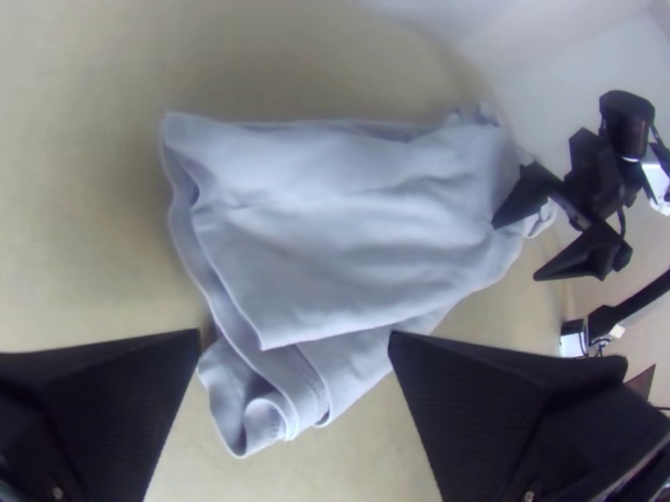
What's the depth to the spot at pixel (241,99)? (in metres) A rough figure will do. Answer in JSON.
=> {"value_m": 0.18}
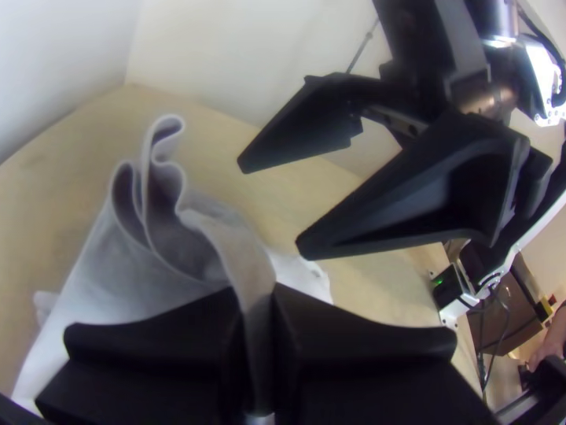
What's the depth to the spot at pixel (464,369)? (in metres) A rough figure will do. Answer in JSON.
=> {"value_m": 0.30}
